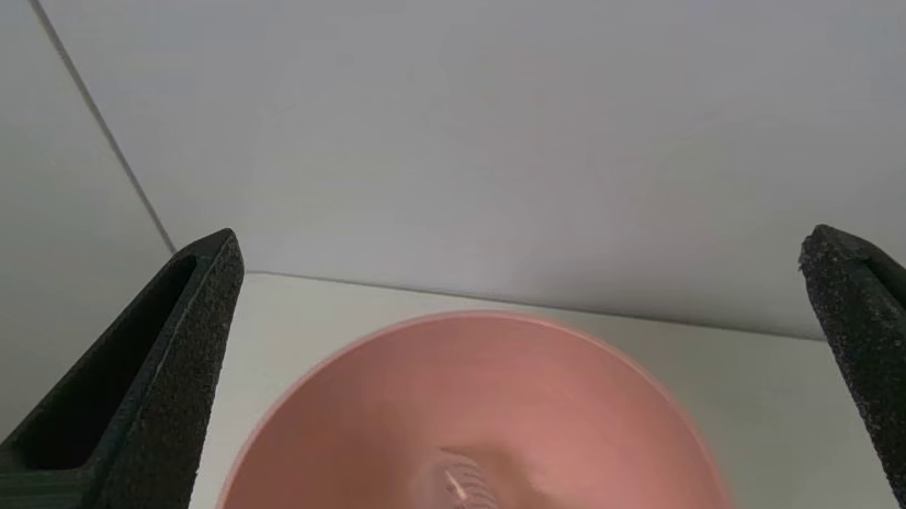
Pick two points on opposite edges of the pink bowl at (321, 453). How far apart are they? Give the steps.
Physical size ~ 14.6 cm
Opposite edges: (226, 482), (721, 480)
Size in pixels = sqrt((721 - 226)**2 + (482 - 480)**2) = 495 px
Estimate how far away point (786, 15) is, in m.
0.215
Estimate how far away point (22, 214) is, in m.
0.363
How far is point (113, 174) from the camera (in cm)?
32.8
